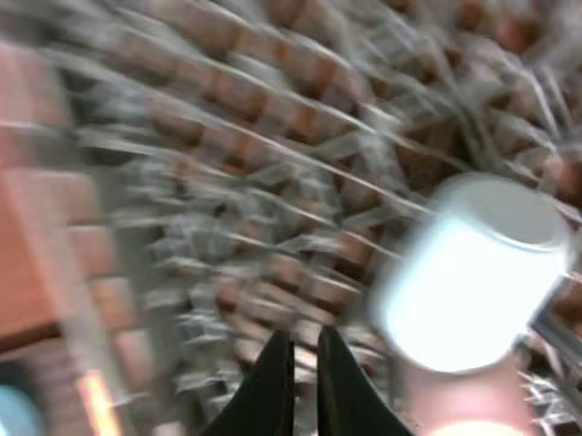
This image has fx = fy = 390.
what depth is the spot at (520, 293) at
Approx. 17.6 cm.
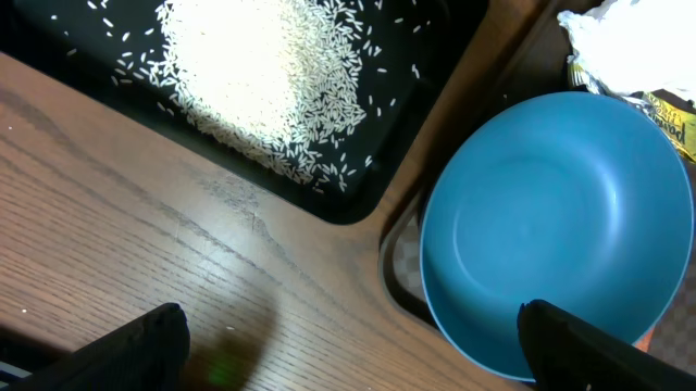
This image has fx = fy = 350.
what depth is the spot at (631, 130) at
Approx. 24.1 cm.
